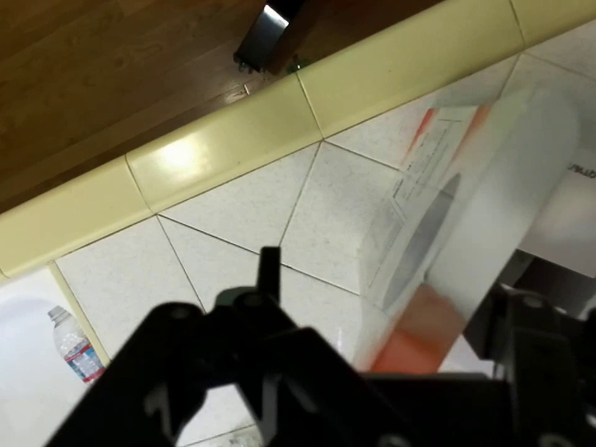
From where this photo was taken, how far away is the surface at (572, 381)?
Options: 9 centimetres | 19 centimetres | 86 centimetres | 40 centimetres
=> 9 centimetres
How far off is the white-and-orange package located at (477, 235) from whoever took this picture?
Options: 84 centimetres | 46 centimetres | 25 centimetres | 13 centimetres
=> 13 centimetres
Tell me the distance between the camera and the surface at (516, 21).
Options: 285 centimetres | 138 centimetres | 33 centimetres | 67 centimetres
=> 33 centimetres
Check whether the distance from the camera to the surface at (495, 330) is below 5 centimetres.
Options: Yes | No
=> No
What is the distance between the surface at (495, 330) and the white-and-orange package located at (477, 235), measured point to point?
Options: 3 centimetres | 4 centimetres
=> 3 centimetres
what depth is the surface at (217, 119) at
Options: 36 centimetres | 63 centimetres
=> 36 centimetres
Estimate how far from the lens the surface at (46, 101) is.
Options: 128 centimetres | 281 centimetres | 59 centimetres
=> 128 centimetres
